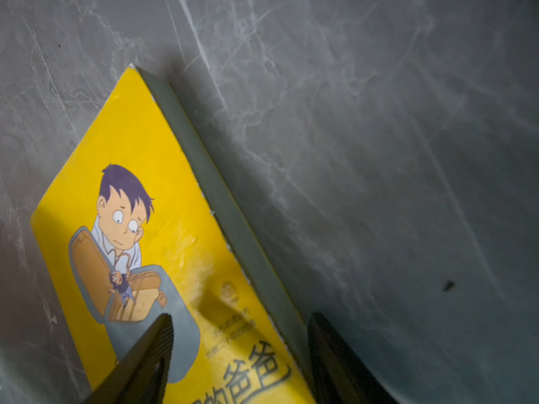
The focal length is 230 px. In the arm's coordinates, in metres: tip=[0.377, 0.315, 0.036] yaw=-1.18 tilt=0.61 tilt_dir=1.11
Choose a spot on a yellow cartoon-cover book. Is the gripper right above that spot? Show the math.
Yellow cartoon-cover book: pixel (137, 254)
Where the gripper would land: (236, 325)
Offset right in the image ≈ -0.055 m
Offset up in the image ≈ 0.022 m
Image right, in the arm's axes = (cos(yaw), sin(yaw)) = (cos(-1.18), sin(-1.18)) = (0.381, -0.925)
Image up, in the arm's axes = (-sin(yaw), cos(yaw)) = (0.925, 0.381)
Move = offset right · image right + offset up · image up = -0.055 · (0.381, -0.925) + 0.022 · (0.925, 0.381) = (-0.001, 0.059) m
Target = tip + move = (0.377, 0.315) + (-0.001, 0.059) = (0.376, 0.374) m
Distance to move = √((-0.001)² + 0.059²) = 0.059 m
Lined up (within 0.02 m)? 0.059 ≥ 0.02, so no
